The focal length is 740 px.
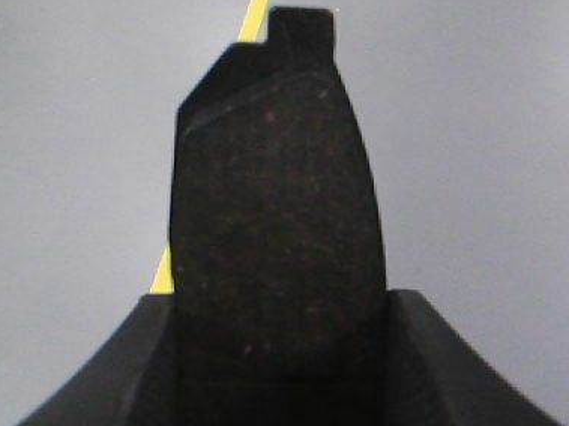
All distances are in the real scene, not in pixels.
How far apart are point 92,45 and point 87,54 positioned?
0.175 ft

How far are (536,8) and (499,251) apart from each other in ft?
3.249

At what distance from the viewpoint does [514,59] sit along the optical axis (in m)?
1.947

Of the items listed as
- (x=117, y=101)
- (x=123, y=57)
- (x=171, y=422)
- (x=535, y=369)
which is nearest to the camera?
(x=171, y=422)

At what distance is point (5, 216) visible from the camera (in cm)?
164.4

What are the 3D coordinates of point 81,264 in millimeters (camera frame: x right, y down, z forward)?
(-413, 105, 1522)

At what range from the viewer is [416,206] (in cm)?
157.3

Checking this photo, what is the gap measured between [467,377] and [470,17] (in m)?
2.154

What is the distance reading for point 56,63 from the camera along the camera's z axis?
2.093 m

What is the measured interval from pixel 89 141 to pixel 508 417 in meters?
1.805

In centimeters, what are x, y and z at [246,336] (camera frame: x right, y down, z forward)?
(-0.6, 2.1, 12.6)

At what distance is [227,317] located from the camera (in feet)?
0.414

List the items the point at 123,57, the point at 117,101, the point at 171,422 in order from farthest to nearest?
1. the point at 123,57
2. the point at 117,101
3. the point at 171,422

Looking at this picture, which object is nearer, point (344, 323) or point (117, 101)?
point (344, 323)

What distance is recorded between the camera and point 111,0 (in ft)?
7.706

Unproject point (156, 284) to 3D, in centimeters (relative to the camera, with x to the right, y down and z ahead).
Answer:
(-24.8, 13.8, 145.1)

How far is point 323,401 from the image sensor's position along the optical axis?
13.0cm

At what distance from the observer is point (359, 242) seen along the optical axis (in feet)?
0.418

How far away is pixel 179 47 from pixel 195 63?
0.120m

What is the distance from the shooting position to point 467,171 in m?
1.638

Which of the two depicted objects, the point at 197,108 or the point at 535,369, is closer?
the point at 197,108

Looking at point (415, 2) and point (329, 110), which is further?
point (415, 2)

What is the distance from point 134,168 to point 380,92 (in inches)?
25.52
